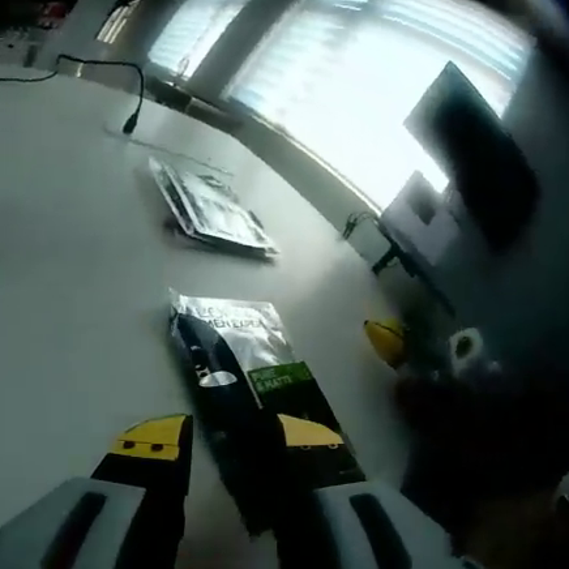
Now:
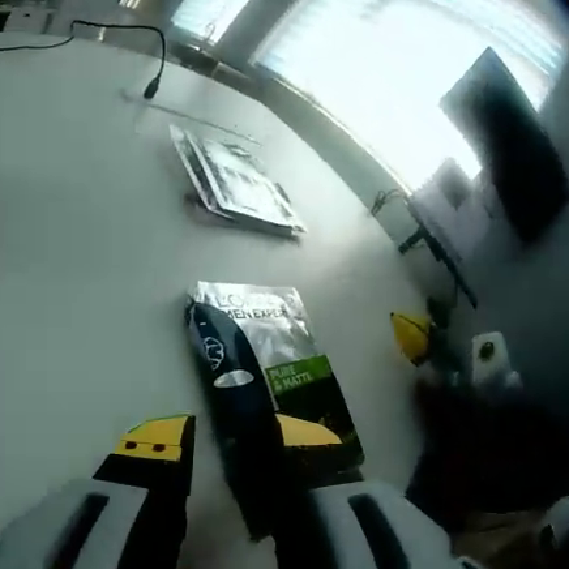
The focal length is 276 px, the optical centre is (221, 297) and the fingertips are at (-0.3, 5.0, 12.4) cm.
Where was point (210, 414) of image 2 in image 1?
[198, 413]
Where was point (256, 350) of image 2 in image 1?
[237, 355]
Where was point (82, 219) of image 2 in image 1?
[72, 241]
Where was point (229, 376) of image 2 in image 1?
[212, 377]
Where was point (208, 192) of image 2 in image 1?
[185, 218]
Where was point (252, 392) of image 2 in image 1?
[237, 392]
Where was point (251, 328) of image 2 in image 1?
[231, 336]
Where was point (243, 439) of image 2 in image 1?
[232, 435]
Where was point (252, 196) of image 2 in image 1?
[227, 222]
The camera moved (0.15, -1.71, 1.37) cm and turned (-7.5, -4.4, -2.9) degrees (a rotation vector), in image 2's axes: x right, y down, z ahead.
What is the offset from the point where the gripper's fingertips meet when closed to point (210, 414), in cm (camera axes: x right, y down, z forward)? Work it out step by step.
Same point in image 1: (198, 413)
Lens distortion: small
Corrected for the turn = (198, 413) rotated by (7.5, 4.4, 2.9) degrees = (215, 371)
Parallax in y = 371 − 414 = -43 px
Pixels from centre = 371 − 297 = 74 px
Depth = (focal length × move down − pixels from centre × move ahead) / parallax = (276 × (-1.71) − 74 × 1.37) / (-43) = (-471.96 − 101.38) / (-43) = -573.34 / (-43) = 13.3 cm
Right of the camera ≈ -0.6 cm
Down from the camera ≈ 6.0 cm
From the fingertips = (right, down, depth) − fingertips = (-0.6, 6.0, 13.3) − (-0.3, 5.0, 12.4) = (-0.3, 1.0, 0.9) cm
If I closed now, would that point be between the fingertips? maybe
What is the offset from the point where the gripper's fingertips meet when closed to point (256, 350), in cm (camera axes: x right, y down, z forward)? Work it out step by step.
Same point in image 1: (237, 355)
Lens distortion: small
Corrected for the turn = (237, 355) rotated by (7.5, 4.4, 2.9) degrees = (256, 320)
Parallax in y = 320 − 350 = -30 px
Pixels from centre = 320 − 297 = 23 px
Depth = (focal length × move down − pixels from centre × move ahead) / parallax = (276 × (-1.71) − 23 × 1.37) / (-30) = (-471.96 − 31.51) / (-30) = -503.47 / (-30) = 16.8 cm
Right of the camera = (x − centre x) × depth / focal length = (256 − 221) × 16.8 / 276 = 2.1 cm
Down from the camera = (y − centre y) × depth / focal length = (350 − 297) × 16.8 / 276 = 3.2 cm
From the fingertips = (right, down, depth) − fingertips = (2.1, 3.2, 16.8) − (-0.3, 5.0, 12.4) = (2.4, -1.8, 4.4) cm
If I closed now, would that point be between the fingertips? no
